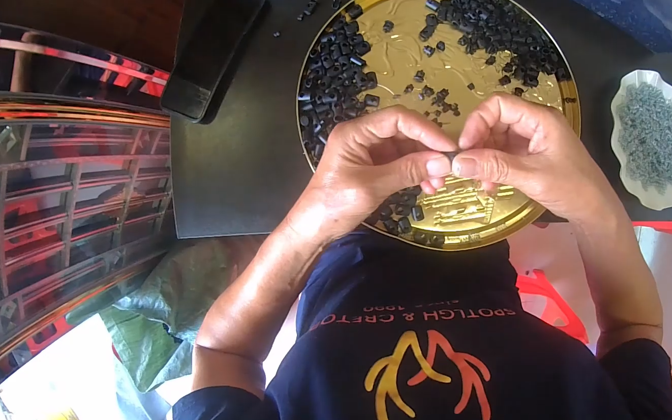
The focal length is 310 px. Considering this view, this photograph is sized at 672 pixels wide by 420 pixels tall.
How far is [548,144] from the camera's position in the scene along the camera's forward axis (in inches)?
6.76

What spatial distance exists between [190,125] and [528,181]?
34.3cm

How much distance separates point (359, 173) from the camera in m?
0.217

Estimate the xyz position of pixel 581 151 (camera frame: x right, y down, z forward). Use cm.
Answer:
(16.2, -4.6, 16.1)

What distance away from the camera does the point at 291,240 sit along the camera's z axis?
0.253 meters

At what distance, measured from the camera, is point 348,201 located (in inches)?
8.67

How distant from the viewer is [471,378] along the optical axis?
167mm

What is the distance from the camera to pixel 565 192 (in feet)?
0.547

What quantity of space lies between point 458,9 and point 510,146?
0.567 ft

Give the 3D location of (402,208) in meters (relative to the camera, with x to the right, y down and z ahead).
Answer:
(0.066, -0.002, 0.305)

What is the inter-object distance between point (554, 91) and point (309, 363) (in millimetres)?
360

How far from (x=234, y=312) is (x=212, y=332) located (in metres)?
0.042

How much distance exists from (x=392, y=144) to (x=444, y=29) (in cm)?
16.8

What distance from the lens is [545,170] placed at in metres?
0.169

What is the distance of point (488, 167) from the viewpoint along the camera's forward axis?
192 millimetres

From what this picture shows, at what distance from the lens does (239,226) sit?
335 millimetres

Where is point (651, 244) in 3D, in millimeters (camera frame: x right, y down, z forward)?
(1377, 111, 846)
